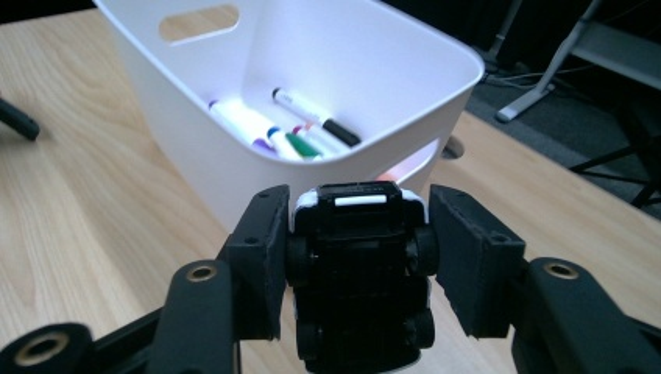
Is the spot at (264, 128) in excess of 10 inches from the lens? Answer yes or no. yes
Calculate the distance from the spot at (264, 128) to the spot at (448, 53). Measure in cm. 20.9 centimetres
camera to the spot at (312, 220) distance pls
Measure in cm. 9.4 centimetres
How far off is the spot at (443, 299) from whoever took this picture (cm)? 26.7 centimetres
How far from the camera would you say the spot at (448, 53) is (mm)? 249 millimetres
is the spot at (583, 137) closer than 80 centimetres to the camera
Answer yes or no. no
